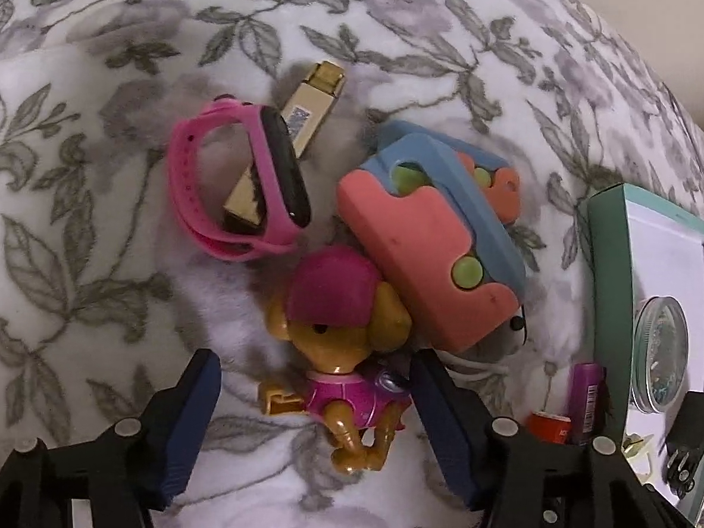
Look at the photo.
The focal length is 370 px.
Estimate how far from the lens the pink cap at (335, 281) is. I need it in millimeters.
approx. 110 mm
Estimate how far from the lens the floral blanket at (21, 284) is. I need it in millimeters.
approx. 124 mm
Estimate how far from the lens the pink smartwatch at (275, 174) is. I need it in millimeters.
approx. 110 mm
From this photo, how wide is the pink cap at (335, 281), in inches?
approx. 1.0 in
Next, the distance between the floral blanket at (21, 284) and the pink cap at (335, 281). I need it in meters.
approx. 0.137 m
